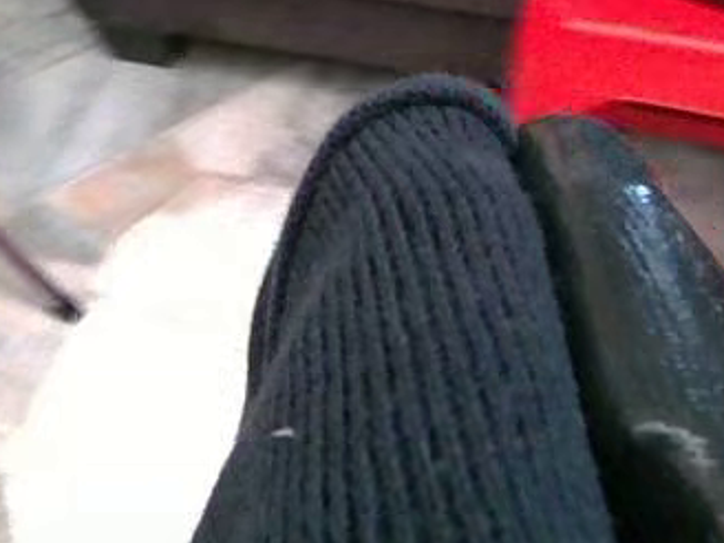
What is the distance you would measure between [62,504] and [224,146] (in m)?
0.522

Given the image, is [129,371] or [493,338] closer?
[493,338]

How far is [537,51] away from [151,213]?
0.626 meters

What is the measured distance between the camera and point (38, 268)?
103.1cm

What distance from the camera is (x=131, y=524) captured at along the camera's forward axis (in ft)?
2.964

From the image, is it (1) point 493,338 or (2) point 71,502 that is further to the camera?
(2) point 71,502

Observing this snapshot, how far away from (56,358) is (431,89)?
1.017 metres

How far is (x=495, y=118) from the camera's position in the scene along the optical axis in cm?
8.4

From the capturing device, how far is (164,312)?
1.056 meters

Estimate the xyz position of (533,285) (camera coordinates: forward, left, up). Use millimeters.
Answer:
(64, -12, -1)

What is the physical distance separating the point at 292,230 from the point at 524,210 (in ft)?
0.074

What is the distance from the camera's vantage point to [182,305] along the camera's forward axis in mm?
1061

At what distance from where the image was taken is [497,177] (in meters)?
0.073

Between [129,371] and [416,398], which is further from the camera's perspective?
[129,371]

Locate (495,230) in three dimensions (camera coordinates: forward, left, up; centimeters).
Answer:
(6.6, -1.0, 0.3)

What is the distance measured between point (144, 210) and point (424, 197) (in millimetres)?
1139

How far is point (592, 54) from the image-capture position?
0.682 m

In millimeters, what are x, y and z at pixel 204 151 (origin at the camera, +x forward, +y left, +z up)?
(1233, 219, 169)

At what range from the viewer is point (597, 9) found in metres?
0.684

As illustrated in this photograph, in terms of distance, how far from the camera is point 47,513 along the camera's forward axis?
0.917 m

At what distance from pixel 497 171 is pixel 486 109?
12mm
